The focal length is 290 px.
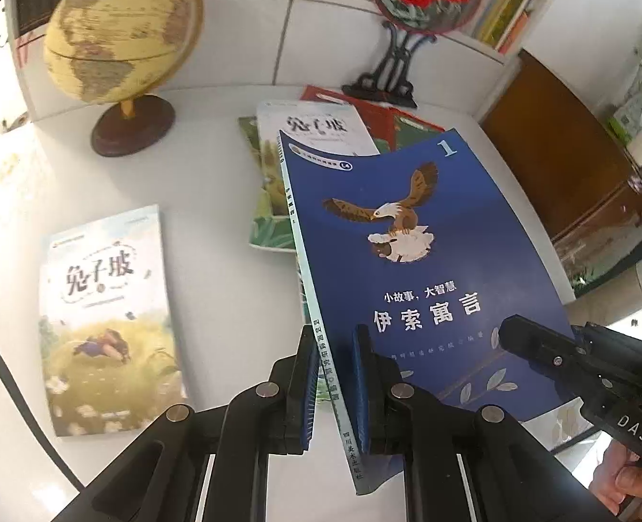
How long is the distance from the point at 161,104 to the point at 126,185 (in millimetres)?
154

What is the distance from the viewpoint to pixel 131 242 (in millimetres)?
265

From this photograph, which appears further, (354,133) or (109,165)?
(354,133)

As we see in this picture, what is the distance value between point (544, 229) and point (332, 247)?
543 millimetres

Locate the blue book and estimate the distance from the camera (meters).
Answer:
(414,274), 0.171 meters

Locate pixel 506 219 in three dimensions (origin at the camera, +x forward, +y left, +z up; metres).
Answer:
(0.168, -0.125, 0.028)

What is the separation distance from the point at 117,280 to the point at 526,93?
814 millimetres

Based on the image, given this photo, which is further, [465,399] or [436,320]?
[436,320]

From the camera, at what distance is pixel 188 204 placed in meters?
0.307

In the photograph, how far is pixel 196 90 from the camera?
1.347ft

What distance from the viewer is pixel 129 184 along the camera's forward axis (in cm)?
29.9

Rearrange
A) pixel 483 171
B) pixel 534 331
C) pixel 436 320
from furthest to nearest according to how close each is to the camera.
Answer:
pixel 483 171
pixel 436 320
pixel 534 331

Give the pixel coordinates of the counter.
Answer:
(223,188)

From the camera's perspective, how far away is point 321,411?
23.5 cm

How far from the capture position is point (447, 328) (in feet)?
0.491

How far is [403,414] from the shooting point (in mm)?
71

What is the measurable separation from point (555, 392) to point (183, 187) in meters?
0.392

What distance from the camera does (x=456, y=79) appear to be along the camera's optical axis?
0.501 meters

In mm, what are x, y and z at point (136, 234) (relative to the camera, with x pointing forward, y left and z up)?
(270, 199, 28)
